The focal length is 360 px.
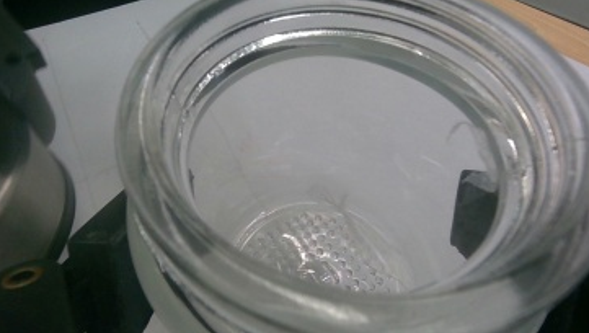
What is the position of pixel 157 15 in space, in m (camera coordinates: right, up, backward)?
(-0.150, 0.166, -0.386)

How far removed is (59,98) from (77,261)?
299mm

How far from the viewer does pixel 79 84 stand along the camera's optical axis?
0.31 m

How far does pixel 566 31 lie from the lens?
36.1cm

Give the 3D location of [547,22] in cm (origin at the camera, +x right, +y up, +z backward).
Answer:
(26.5, 15.1, -37.2)

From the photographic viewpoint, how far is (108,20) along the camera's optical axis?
0.38 meters

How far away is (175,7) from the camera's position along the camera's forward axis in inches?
15.62

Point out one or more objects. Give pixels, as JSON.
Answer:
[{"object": "clear glass jar", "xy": [361, 185]}]

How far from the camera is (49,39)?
361mm

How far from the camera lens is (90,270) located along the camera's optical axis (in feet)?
0.21

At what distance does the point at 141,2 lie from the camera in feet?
1.33

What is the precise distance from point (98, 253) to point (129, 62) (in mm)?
316

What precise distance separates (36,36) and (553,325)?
18.45 inches

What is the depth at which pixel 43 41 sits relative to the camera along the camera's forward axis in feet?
1.18

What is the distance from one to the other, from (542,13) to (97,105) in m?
0.46
